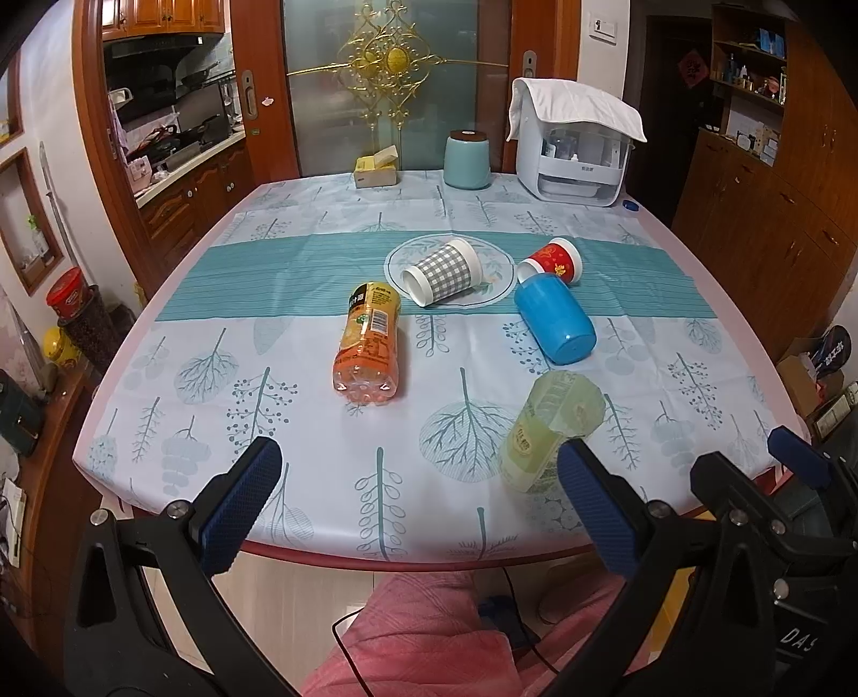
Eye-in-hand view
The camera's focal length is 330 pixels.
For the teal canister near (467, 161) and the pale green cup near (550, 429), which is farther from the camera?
teal canister

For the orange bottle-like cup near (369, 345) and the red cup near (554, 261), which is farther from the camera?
red cup

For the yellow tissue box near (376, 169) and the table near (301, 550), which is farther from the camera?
yellow tissue box

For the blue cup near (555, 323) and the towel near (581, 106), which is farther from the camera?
towel

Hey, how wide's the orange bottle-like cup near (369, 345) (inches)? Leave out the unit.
2.3

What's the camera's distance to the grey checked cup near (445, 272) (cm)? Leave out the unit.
41.6

